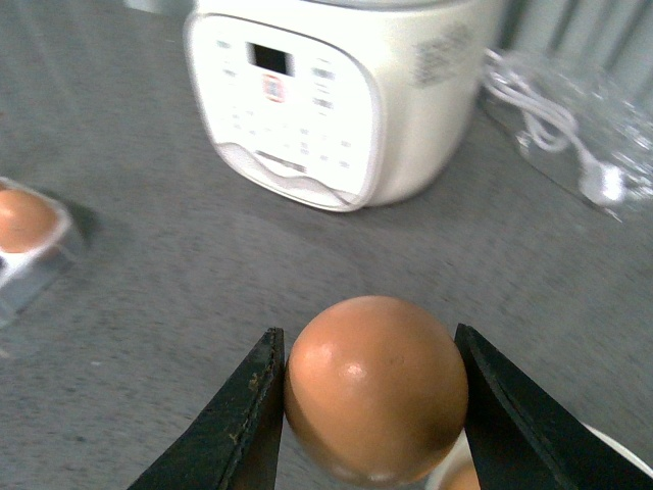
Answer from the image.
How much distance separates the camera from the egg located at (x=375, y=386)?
About 7.7 centimeters
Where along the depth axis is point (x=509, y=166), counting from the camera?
About 38.0 centimeters
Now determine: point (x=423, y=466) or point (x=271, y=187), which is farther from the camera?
Point (x=271, y=187)
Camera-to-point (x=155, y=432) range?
About 23.7 centimeters
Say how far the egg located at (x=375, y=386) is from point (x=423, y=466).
About 1.9 centimeters
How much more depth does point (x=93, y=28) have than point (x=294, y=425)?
About 51.4 centimeters
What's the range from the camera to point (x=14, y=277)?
About 27.5 centimeters
